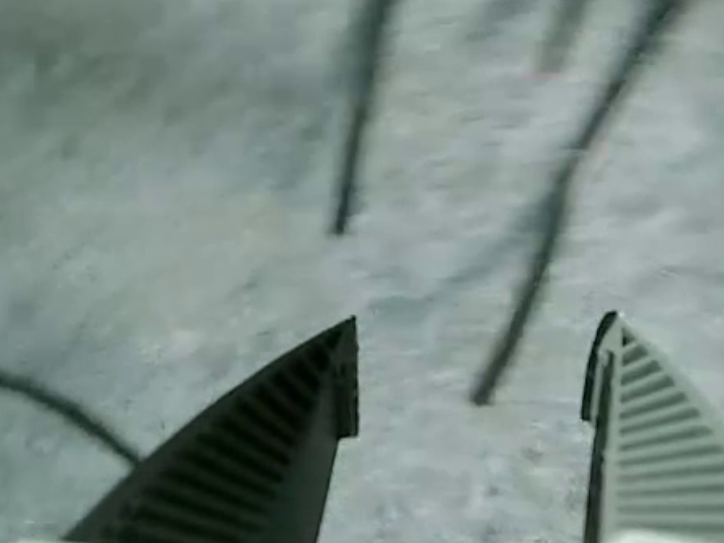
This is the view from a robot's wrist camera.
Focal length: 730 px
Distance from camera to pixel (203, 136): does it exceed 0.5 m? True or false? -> False.
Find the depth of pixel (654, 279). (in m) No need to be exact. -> 0.19 m.
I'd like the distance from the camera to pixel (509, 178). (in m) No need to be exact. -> 0.18 m.
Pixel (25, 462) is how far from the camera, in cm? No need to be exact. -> 23 cm.
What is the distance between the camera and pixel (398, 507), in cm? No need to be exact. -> 22 cm.
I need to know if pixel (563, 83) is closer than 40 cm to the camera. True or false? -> True.
